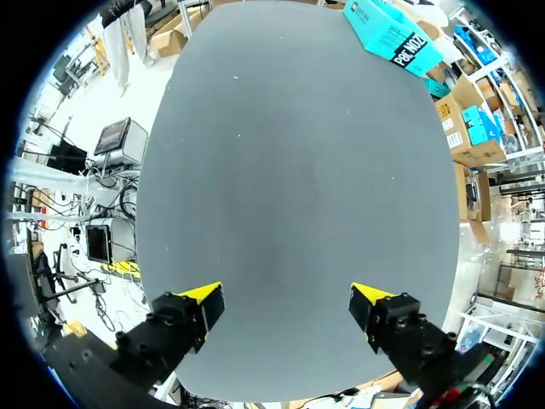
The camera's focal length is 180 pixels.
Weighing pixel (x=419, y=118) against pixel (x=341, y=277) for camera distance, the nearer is pixel (x=341, y=277).
